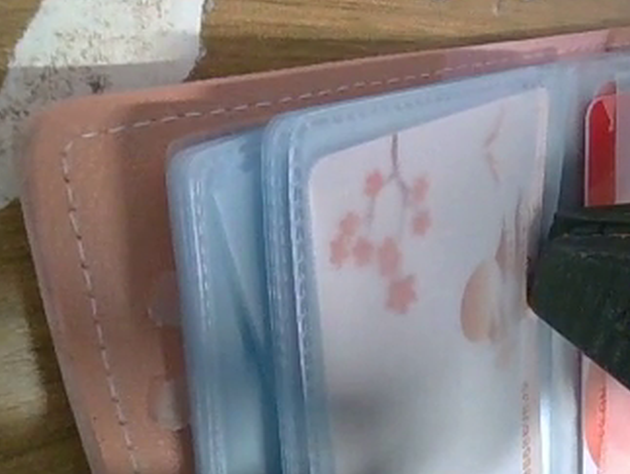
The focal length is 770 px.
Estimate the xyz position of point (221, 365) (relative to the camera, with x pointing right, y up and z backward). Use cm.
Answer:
(-1.0, -1.4, -8.6)

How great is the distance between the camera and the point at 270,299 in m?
0.088

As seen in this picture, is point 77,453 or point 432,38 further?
point 432,38

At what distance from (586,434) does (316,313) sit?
3.23 inches

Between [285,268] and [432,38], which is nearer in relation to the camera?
[285,268]

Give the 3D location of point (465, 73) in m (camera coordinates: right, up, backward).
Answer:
(0.022, 0.024, -0.114)

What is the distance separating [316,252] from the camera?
0.087 meters

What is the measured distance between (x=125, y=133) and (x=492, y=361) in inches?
2.60

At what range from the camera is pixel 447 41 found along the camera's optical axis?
11.1 cm

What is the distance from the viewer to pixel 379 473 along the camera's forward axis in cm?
10.2

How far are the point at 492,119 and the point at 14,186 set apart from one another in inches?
2.43

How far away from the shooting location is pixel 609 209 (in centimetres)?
12.0

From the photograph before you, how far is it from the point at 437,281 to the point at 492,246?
13mm

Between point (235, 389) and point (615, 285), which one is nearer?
point (235, 389)

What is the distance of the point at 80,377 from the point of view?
83 mm

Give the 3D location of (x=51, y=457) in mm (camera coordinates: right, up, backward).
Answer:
(-29, -24, -86)

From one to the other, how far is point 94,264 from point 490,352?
0.063 metres

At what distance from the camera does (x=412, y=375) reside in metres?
0.103

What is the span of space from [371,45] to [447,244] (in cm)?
2.8

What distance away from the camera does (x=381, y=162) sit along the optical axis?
92mm

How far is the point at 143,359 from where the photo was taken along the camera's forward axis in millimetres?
86
